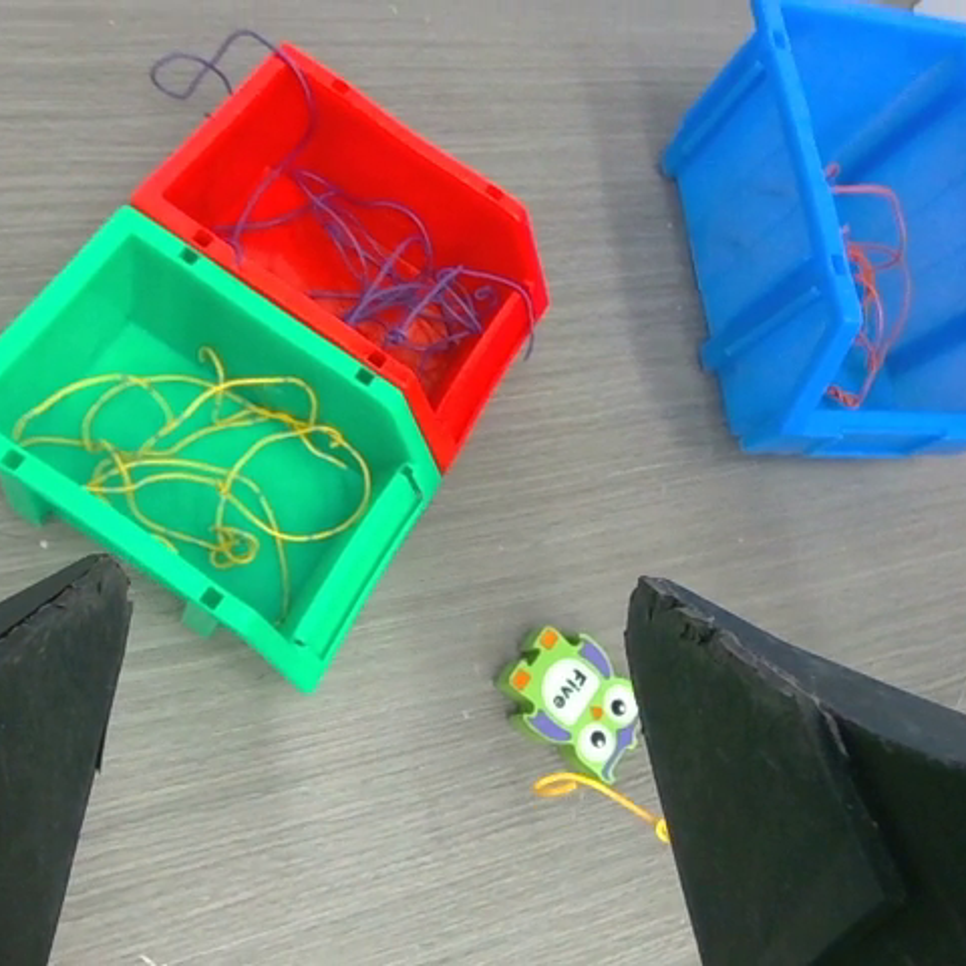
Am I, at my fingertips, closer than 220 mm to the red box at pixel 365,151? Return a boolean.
False
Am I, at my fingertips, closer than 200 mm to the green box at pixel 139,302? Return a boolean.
False
